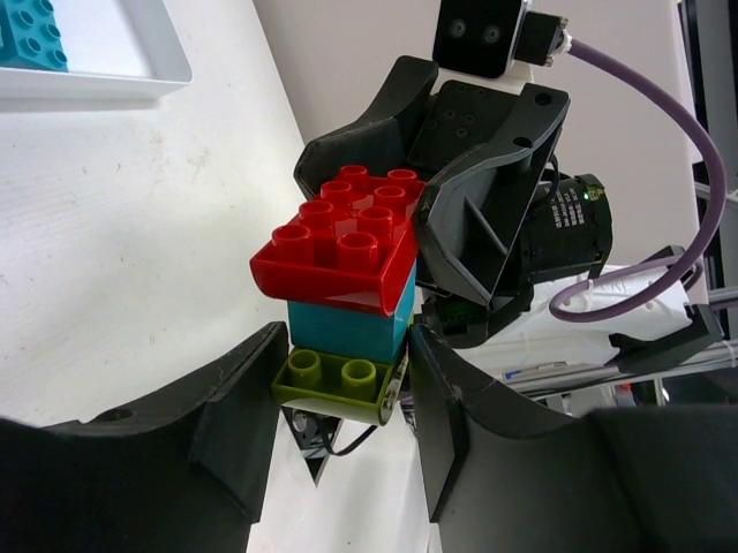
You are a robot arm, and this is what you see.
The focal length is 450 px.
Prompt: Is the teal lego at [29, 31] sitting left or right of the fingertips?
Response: left

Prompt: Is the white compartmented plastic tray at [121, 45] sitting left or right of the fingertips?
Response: left

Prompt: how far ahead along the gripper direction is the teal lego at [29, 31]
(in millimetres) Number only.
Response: 197

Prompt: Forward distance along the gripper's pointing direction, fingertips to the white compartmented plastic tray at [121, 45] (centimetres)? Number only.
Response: 29.6

